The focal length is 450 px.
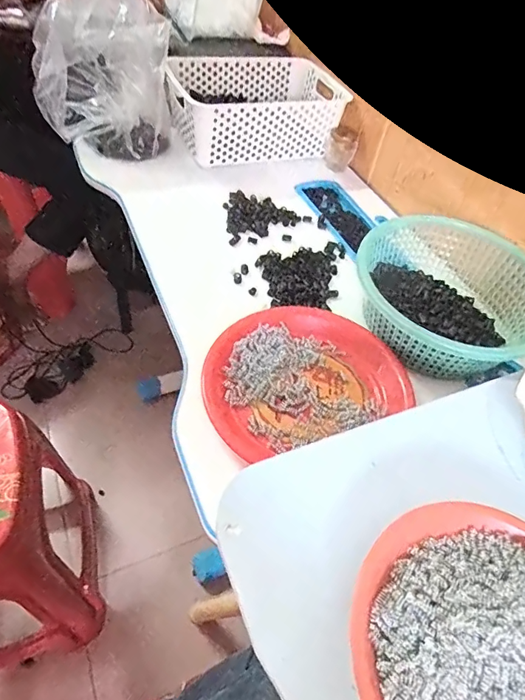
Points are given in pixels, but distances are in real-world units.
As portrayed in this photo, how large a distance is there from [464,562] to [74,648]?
2.621ft

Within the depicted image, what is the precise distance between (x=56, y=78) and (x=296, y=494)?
69.1 centimetres

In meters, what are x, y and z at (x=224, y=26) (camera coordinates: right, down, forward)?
(-0.076, -0.646, 0.903)

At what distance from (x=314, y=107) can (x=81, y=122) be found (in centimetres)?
39.6

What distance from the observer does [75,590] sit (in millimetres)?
780

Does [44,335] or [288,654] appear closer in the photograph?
[288,654]

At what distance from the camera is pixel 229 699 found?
1.556 feet

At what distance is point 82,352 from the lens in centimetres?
122.5

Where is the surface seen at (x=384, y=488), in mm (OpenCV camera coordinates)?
(102, 117, 379)

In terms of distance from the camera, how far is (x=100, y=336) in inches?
49.46

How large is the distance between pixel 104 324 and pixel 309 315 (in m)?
0.855

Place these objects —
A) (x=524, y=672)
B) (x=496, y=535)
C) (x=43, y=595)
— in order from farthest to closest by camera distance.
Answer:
1. (x=43, y=595)
2. (x=496, y=535)
3. (x=524, y=672)

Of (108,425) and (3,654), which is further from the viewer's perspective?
(108,425)

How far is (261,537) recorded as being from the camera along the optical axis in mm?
341

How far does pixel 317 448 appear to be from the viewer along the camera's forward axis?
38.9 centimetres

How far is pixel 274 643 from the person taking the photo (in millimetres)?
302

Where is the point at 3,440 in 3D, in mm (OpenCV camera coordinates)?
(-366, 128, 639)

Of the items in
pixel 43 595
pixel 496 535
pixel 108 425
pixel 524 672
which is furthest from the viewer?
pixel 108 425

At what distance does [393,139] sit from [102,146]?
485 mm

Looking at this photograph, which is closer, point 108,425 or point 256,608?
point 256,608

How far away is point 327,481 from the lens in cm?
37.3

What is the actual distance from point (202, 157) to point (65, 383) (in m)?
0.720

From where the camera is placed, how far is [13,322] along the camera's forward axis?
44.59 inches
